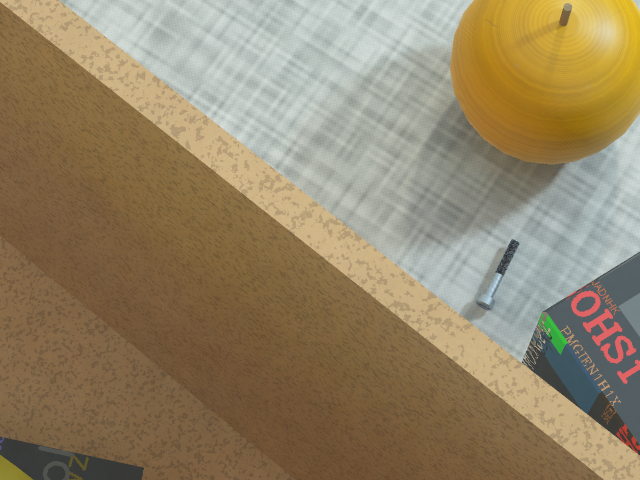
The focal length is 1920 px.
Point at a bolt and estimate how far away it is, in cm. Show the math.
Location: (497, 278)
Endpoints: (482, 308), (516, 240)
Size in the image = √((516 − 482)² + (308 − 240)²) = 76 px
True size ≈ 2.5 cm
Depth = focal length × true size ÷ size in the image = 1920 × 2.5 ÷ 76 = 63.2 cm
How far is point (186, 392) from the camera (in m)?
0.574
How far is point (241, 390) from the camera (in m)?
0.516
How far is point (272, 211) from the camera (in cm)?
36.2
